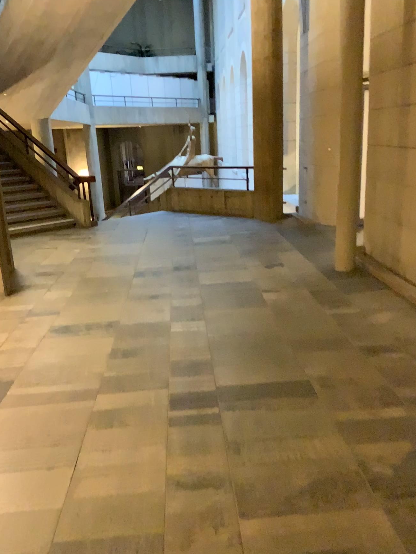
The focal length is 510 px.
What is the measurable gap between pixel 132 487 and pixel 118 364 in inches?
54.8

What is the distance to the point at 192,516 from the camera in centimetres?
217

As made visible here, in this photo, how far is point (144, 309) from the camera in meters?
4.83

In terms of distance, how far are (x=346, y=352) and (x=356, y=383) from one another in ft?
1.61

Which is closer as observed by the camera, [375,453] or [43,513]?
[43,513]

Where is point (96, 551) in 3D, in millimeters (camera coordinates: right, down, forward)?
(-435, 1076, 2000)

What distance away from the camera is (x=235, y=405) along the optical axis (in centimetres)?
304

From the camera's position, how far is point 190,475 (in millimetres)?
2427

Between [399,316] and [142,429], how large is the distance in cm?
258

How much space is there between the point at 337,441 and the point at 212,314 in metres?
2.13

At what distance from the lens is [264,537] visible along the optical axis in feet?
6.64

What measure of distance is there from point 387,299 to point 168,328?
6.91ft

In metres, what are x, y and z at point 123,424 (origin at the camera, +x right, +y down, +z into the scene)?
(-0.48, 0.83, 2.89)

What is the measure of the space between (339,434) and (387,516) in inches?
23.9

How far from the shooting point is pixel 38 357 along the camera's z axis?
12.7 feet

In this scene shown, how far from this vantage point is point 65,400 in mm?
3197

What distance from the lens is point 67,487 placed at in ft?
7.86

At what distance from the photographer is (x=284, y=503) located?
7.24ft

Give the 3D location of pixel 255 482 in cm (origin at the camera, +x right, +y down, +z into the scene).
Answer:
(22, 95, 236)
